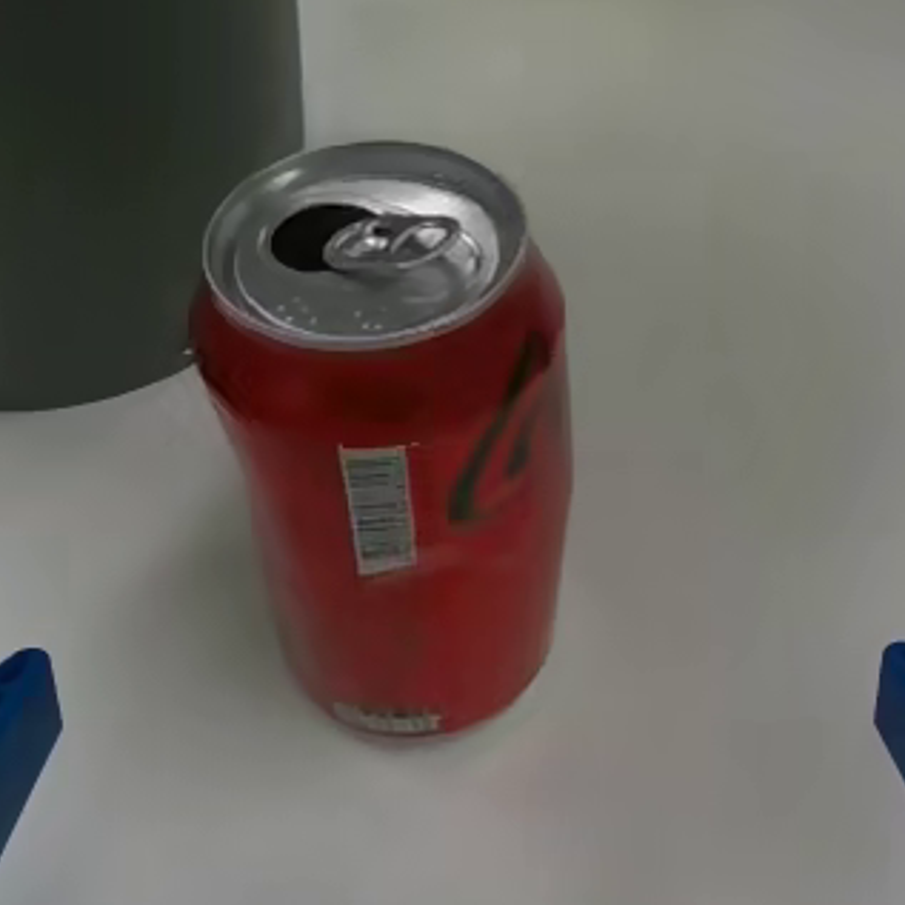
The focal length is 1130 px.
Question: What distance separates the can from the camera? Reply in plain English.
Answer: I'd say 17.7cm.

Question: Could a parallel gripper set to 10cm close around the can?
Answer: Yes

